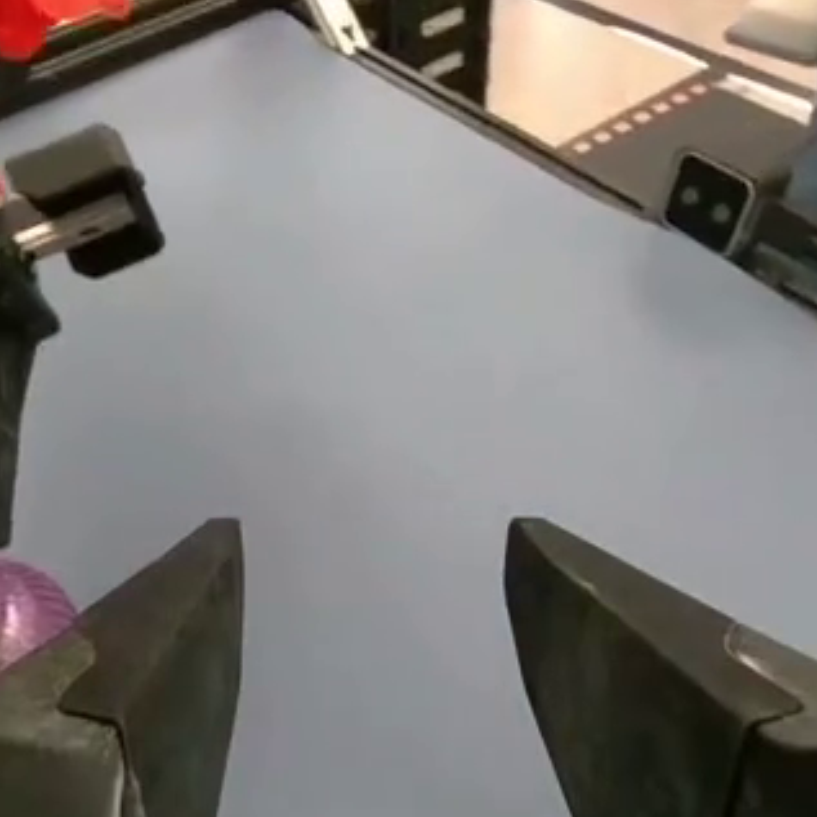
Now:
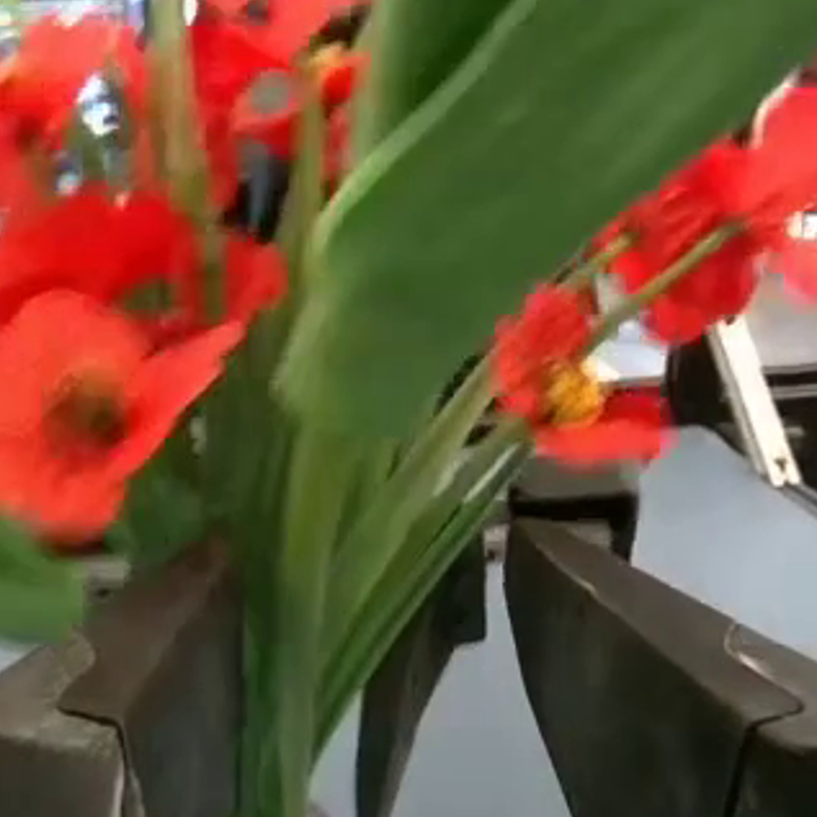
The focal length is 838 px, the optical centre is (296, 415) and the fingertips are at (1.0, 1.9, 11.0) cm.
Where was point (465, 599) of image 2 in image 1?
[16, 307]
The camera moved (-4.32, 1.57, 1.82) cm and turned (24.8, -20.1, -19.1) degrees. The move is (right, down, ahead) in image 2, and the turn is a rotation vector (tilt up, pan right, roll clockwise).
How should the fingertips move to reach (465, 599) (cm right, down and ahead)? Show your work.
Same point in image 1: (16, 307)
Lens distortion: small
Corrected for the turn = (16, 307) rotated by (-24.8, 20.1, 19.1) degrees = (304, 635)
Parallax in x = 304 - 465 = -161 px
Pixels from centre = 304 - 296 = 8 px
Depth = (focal length × move right - pixels from centre × move ahead) / parallax = (838 × (-4.32) - 8 × 1.82) / (-161) = (-3620.16 - 14.56) / (-161) = -3634.72 / (-161) = 22.6 cm
Right of the camera = (x - centre x) × depth / focal length = (465 - 296) × 22.6 / 838 = 4.6 cm
Down from the camera = (y - centre y) × depth / focal length = (599 - 415) × 22.6 / 838 = 5.0 cm
From the fingertips = (right, down, depth) - fingertips = (4.6, 5.0, 22.6) - (1.0, 1.9, 11.0) = (3.6, 3.1, 11.6) cm
Is that point where the fingertips would close? no
